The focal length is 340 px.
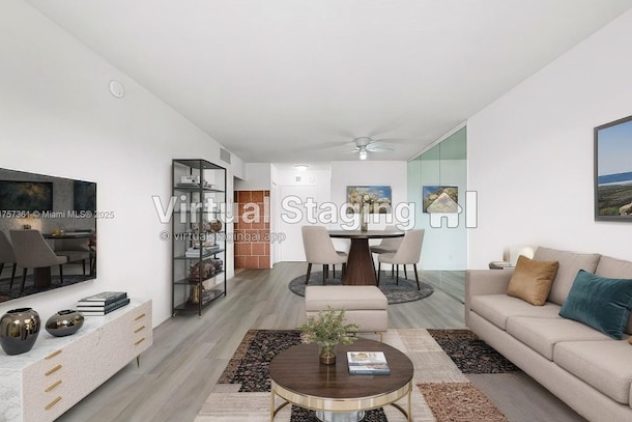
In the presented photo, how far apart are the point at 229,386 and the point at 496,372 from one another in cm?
203

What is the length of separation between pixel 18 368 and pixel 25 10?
2.11m

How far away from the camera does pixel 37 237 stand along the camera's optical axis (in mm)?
2141

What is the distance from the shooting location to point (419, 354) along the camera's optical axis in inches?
115

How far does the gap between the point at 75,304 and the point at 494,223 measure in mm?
4234

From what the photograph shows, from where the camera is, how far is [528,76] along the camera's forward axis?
127 inches

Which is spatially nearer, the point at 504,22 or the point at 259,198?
the point at 504,22

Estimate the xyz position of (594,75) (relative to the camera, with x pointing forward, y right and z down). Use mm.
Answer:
(2553, 2112, -1030)

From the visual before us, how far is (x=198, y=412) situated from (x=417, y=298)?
362 cm

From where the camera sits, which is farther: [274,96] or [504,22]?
[274,96]

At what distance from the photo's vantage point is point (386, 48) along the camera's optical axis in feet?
8.72

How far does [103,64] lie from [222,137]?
107 inches

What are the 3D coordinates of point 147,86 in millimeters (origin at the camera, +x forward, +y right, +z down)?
(3442, -1715, -1266)

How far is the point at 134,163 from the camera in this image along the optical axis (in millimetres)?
3352

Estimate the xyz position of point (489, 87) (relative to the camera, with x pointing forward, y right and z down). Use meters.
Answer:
(3.49, 1.80, -1.28)

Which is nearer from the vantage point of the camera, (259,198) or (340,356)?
(340,356)

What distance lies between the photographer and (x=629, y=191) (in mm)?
2282

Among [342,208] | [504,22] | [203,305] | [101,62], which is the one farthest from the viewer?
[342,208]

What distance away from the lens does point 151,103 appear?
144 inches

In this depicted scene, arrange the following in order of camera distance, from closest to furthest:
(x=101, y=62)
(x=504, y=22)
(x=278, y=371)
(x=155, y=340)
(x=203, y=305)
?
1. (x=278, y=371)
2. (x=504, y=22)
3. (x=101, y=62)
4. (x=155, y=340)
5. (x=203, y=305)

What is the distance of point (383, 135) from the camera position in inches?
213

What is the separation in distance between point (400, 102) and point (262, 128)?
2064 mm

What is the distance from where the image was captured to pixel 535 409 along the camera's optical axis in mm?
2093
